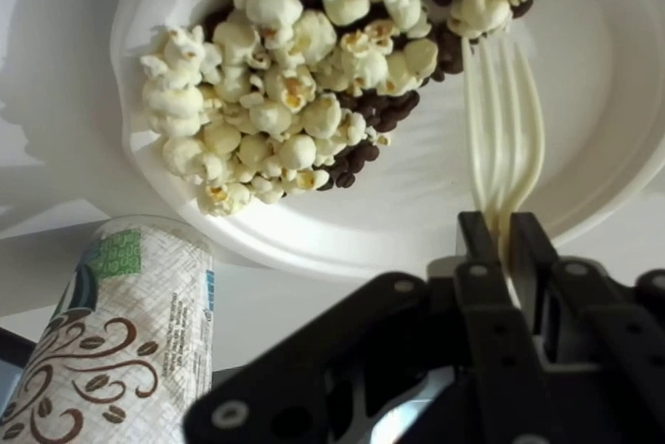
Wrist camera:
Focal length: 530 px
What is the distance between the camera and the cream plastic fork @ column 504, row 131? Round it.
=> Maybe 17 cm.
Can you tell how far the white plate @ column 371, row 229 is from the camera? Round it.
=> Roughly 28 cm from the viewpoint.
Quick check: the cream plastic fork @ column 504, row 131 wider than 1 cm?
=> yes
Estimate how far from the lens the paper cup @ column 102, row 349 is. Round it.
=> I'd estimate 21 cm.
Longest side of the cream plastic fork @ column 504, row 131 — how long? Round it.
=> Somewhere around 6 cm.
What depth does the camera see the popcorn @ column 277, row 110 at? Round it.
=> Maybe 18 cm.
